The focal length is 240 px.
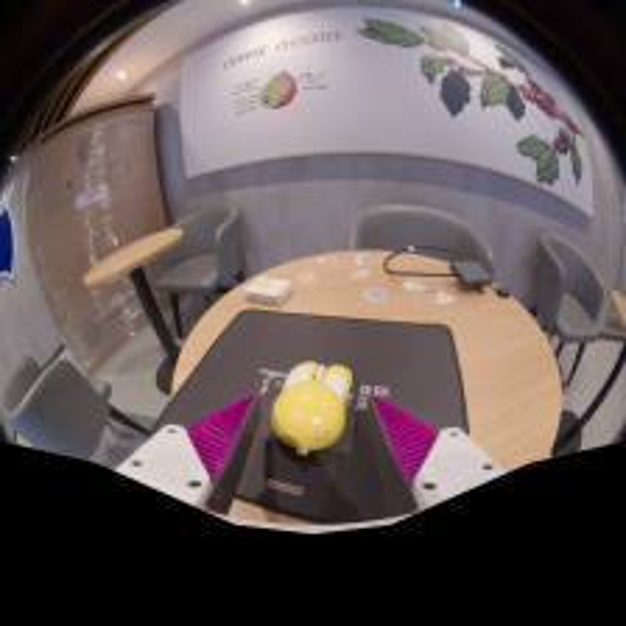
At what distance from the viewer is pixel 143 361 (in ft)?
4.736

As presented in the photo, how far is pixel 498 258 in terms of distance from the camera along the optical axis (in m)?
1.131

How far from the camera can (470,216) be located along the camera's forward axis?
106.9 cm

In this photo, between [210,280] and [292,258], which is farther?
[292,258]

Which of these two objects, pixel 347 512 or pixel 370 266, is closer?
pixel 347 512

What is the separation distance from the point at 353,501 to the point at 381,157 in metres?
1.354

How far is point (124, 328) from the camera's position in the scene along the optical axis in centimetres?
150.7

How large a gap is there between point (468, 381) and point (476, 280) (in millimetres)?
207

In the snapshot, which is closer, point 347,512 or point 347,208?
point 347,512

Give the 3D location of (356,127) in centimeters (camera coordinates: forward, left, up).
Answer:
(96.5, -21.9, 94.2)

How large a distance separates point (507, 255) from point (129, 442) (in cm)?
243.9

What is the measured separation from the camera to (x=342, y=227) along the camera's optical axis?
137.3cm

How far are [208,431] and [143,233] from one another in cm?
190.3

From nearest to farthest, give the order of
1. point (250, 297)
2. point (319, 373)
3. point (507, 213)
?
point (319, 373) < point (250, 297) < point (507, 213)

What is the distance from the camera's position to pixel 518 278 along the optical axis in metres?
1.133

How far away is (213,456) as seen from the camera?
0.291 feet

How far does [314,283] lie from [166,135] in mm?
1892

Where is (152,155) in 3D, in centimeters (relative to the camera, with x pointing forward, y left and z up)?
(122.7, 121.9, 118.8)

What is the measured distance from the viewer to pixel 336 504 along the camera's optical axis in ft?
0.450

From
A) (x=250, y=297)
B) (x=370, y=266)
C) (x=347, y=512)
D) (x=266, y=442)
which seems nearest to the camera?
(x=347, y=512)

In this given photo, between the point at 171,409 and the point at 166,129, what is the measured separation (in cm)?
201.9

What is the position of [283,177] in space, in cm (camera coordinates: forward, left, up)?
(127.5, 17.4, 79.0)

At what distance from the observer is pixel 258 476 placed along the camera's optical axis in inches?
6.28
